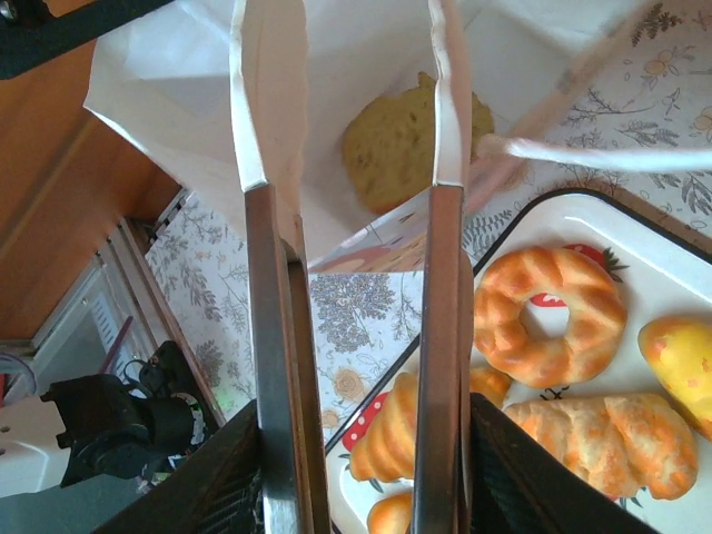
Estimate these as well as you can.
Should the strawberry-print tray located at [577, 201] be slid right or left to be centred horizontally, assuming the camera doesn't move? Left
Which way does the croissant located at [601, 439] need to move, left or right, to be horizontally centred in the photo? Left
To get to the croissant located at [601, 439], does the strawberry-print tray located at [577, 201] need to travel up or down in the frame? Down
